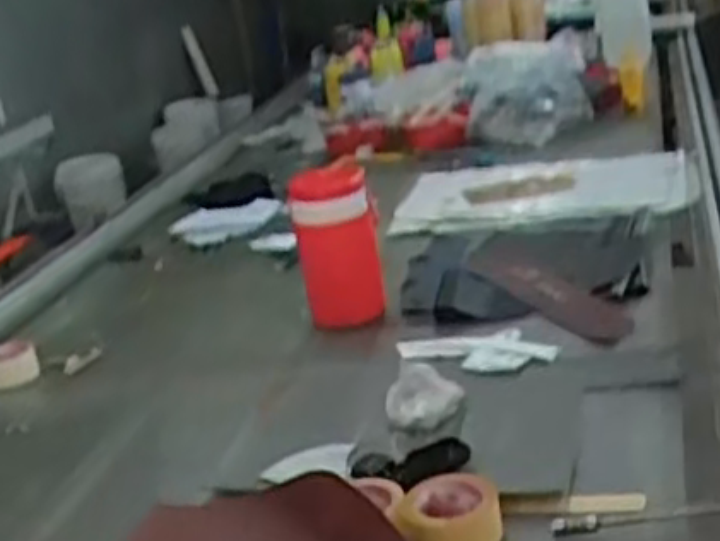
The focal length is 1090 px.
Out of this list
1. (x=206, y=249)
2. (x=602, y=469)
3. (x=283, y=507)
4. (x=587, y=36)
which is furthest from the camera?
(x=587, y=36)

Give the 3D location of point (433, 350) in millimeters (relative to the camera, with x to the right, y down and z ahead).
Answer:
(106, 115, 1567)

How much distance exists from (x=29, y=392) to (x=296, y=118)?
1108 millimetres

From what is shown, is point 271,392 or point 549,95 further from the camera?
point 549,95

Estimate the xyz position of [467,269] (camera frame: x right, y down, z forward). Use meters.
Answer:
(0.184, -0.001, 1.845)

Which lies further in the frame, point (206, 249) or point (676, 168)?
point (206, 249)

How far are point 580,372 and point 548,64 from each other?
1.279m

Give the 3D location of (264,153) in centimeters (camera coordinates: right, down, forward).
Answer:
(-22.8, -28.0, 261.0)

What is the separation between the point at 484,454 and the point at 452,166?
3.262ft

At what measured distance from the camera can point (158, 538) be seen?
3.996 feet

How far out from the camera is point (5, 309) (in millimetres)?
1794

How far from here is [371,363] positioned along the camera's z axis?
1554mm

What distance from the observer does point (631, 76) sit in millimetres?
2664

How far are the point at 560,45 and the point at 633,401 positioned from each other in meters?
1.357

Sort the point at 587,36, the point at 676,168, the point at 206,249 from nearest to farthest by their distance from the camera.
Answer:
the point at 676,168, the point at 206,249, the point at 587,36

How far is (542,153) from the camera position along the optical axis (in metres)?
2.339

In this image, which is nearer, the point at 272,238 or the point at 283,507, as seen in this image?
the point at 283,507

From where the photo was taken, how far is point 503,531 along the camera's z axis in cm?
116.0

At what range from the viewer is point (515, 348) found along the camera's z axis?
5.063 feet

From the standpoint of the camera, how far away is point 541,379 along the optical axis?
1487 millimetres

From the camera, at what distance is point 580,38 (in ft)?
8.668

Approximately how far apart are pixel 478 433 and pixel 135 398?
0.534 m

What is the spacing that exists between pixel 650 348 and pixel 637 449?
0.188 m
